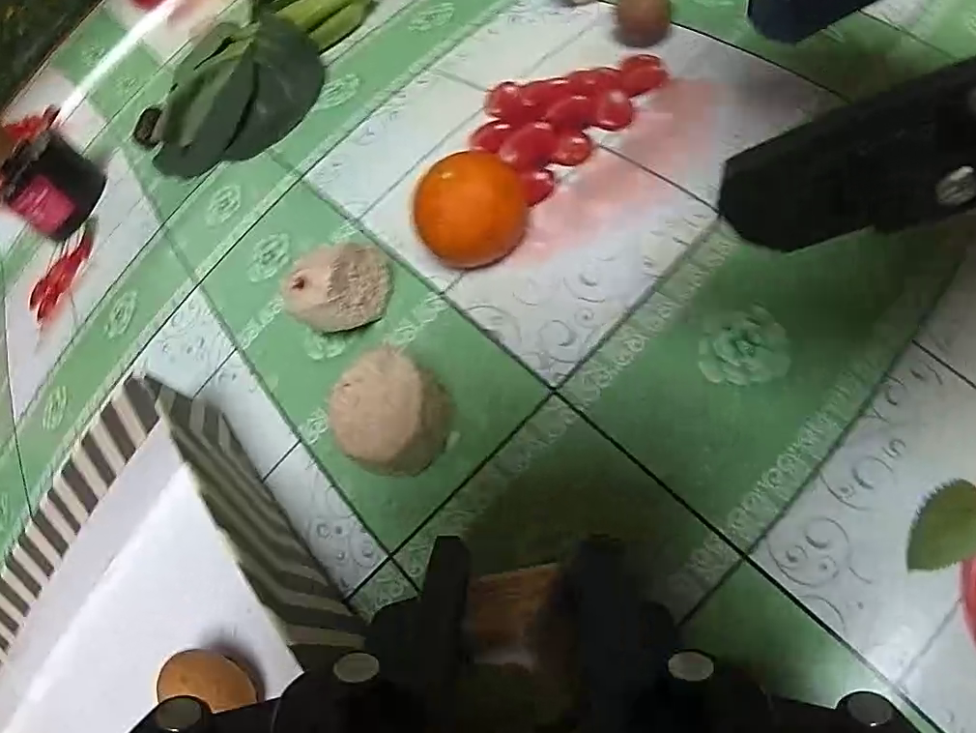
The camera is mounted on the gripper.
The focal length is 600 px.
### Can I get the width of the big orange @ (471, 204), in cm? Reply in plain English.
The big orange @ (471, 204) is roughly 3.0 cm across.

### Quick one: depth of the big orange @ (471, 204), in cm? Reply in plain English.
The big orange @ (471, 204) is at a depth of 14.7 cm.

